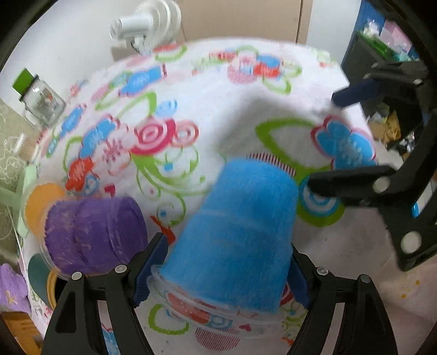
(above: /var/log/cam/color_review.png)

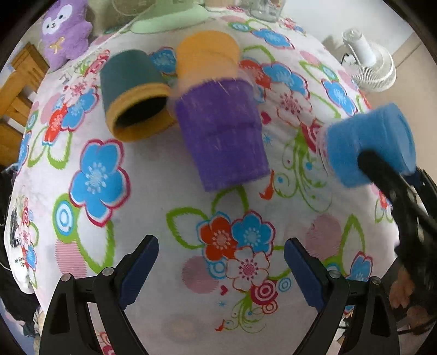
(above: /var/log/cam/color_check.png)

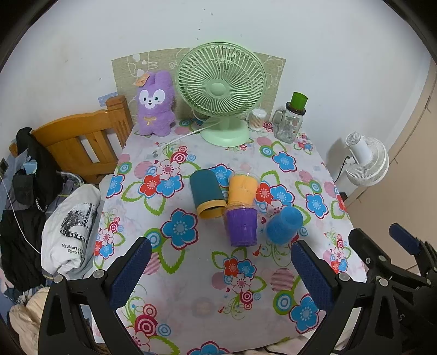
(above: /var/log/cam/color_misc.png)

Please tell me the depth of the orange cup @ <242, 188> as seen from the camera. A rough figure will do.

0.36 m

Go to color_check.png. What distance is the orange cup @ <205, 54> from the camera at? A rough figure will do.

0.11 m

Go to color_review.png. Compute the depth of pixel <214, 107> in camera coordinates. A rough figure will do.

0.16 m

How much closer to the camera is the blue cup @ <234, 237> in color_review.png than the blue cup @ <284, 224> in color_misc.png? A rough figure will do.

0.23 m

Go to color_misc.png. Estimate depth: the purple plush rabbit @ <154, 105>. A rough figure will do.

0.45 m

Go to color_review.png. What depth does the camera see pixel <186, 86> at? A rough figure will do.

0.18 m

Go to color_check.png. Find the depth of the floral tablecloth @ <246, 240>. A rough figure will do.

0.15 m

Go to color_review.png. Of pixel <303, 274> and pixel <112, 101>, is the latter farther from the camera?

Yes

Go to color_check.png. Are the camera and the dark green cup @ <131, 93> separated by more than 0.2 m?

No

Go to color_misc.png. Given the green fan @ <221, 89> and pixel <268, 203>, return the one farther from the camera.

Pixel <268, 203>

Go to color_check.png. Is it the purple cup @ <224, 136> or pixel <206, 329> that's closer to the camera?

The purple cup @ <224, 136>

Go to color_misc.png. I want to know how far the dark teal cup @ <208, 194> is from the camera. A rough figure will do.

0.36 m

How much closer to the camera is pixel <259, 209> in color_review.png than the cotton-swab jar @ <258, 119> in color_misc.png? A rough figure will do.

0.48 m

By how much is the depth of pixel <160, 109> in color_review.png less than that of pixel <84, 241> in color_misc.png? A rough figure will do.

0.23 m

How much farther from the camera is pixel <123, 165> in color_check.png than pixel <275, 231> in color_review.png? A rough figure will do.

0.08 m

